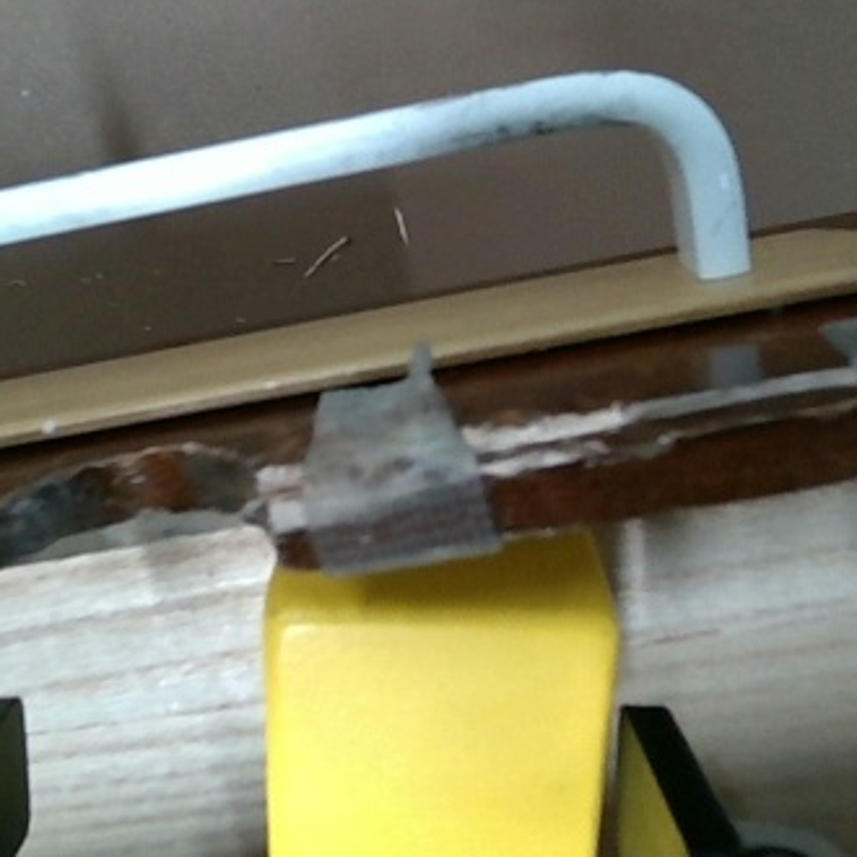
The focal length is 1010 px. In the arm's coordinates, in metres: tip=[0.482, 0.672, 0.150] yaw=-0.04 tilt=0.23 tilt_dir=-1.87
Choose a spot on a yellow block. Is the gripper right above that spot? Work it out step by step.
Yellow block: at (434, 694)
Spot straight below the gripper: (332, 728)
Gap right in the image ≈ 0.017 m
Gap up in the image ≈ 0.024 m
Image right, in the arm's axes = (cos(yaw), sin(yaw)) = (cos(-0.04), sin(-0.04)) = (0.999, -0.040)
Image up, in the arm's axes = (-sin(yaw), cos(yaw)) = (0.040, 0.999)
Move = gap right · image right + gap up · image up = 0.017 · (0.999, -0.040) + 0.024 · (0.040, 0.999) = (0.018, 0.023) m
New position = tip + move = (0.482, 0.672) + (0.018, 0.023) = (0.500, 0.695) m
Length of the move = √(0.018² + 0.023²) = 0.029 m
Lined up (within 0.02 m)? 0.029 ≥ 0.02, so no
